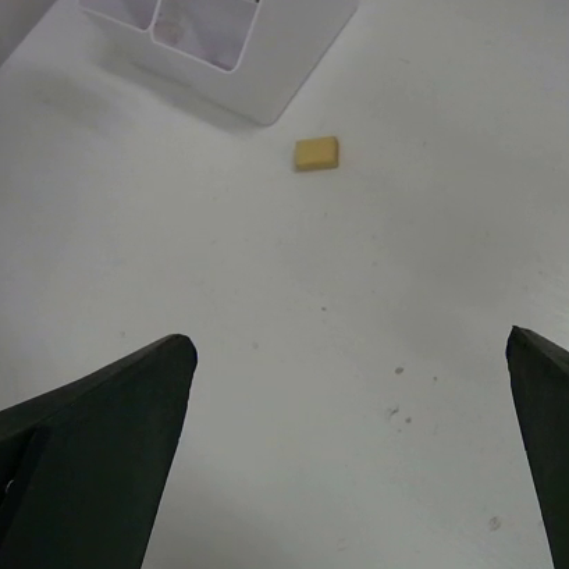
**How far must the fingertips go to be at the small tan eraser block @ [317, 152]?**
About 301 millimeters straight-line.

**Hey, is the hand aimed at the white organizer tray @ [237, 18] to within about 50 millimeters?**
No.

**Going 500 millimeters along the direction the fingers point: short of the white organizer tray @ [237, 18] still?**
No.

